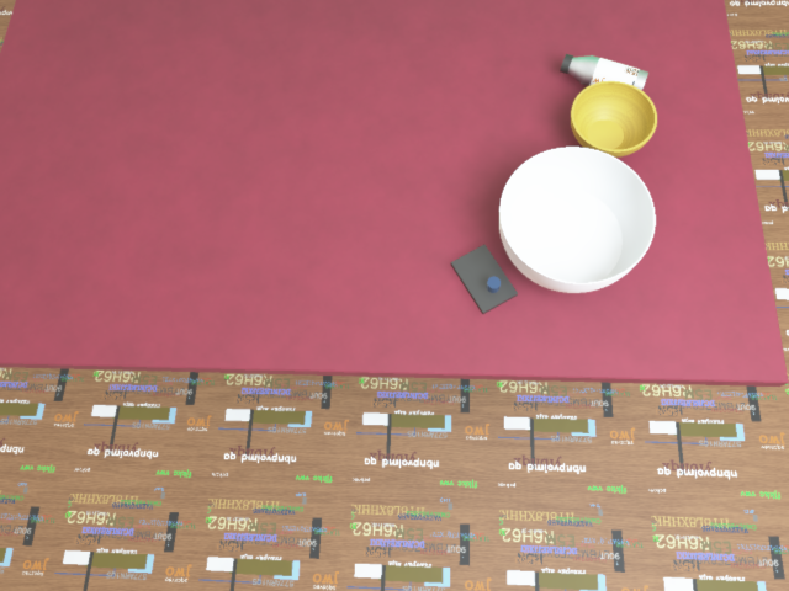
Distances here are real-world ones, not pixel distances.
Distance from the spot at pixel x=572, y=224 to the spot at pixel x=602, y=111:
8.3 inches
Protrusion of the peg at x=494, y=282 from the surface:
0.7 inches
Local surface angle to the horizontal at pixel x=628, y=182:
84 deg
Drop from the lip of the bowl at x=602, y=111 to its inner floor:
2.1 inches
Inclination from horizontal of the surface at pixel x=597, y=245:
0 deg
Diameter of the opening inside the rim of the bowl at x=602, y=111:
4.9 inches
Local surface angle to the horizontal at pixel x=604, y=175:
77 deg
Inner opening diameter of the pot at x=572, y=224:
8.5 inches
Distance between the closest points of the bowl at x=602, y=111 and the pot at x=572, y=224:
1.1 inches
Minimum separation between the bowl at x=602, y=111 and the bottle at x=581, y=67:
0.5 inches
